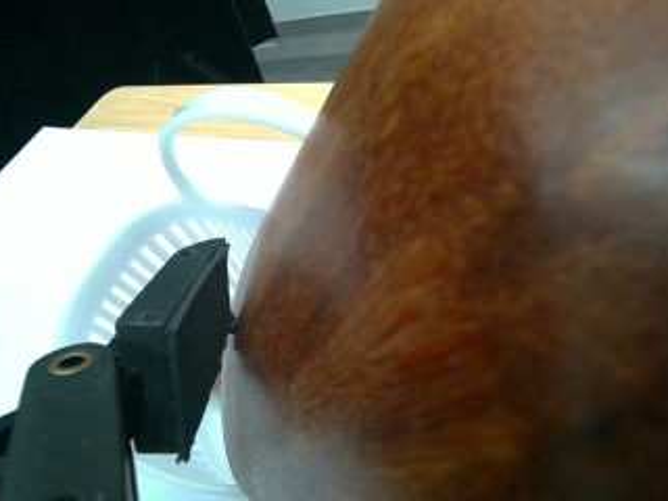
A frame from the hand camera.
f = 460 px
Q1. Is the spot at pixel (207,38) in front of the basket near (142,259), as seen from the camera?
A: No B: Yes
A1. A

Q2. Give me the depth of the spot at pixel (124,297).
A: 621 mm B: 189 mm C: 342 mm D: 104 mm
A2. B

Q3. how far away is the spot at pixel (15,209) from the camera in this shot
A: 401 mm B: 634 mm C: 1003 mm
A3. A

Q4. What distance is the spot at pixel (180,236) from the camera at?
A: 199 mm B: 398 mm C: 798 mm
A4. A

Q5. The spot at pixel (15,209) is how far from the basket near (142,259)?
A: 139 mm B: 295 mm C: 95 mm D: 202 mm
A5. B

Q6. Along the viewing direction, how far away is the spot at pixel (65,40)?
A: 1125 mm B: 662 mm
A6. A

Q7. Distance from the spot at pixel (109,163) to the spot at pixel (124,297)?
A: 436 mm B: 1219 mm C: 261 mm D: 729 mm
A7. C

